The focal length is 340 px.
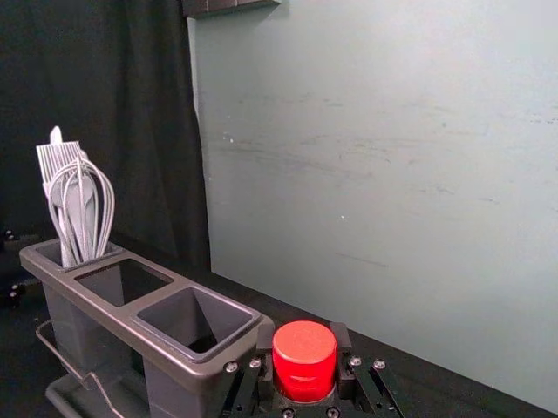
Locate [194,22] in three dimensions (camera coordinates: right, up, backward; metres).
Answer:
(-0.205, 0.463, -0.839)

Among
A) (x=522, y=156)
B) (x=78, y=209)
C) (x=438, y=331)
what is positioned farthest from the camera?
(x=438, y=331)

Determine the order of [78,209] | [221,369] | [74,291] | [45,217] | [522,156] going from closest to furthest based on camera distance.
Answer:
[221,369]
[74,291]
[78,209]
[522,156]
[45,217]

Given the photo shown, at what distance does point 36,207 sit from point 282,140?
582mm

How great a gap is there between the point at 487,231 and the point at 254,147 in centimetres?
52.4

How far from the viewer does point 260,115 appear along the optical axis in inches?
31.64

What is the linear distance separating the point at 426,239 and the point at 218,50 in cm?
64.1

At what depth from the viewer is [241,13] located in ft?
2.49

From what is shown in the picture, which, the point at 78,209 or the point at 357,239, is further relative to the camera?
the point at 357,239

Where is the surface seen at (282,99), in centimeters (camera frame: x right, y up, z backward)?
(0.8, 24.4, -75.9)

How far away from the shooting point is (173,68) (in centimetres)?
84.3

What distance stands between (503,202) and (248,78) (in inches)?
22.89

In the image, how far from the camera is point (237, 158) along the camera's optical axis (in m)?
0.88

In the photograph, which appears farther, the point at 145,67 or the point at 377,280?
the point at 145,67

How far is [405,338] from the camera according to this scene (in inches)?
28.81

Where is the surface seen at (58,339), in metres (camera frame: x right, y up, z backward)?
(-0.198, -0.117, -0.307)

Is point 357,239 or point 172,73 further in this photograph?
point 172,73

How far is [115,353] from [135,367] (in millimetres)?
66

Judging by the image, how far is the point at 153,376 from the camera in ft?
0.69

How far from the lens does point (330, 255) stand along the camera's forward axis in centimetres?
78.9

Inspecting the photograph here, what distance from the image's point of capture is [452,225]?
616mm

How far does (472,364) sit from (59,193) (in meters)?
0.74

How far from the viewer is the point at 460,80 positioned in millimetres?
552
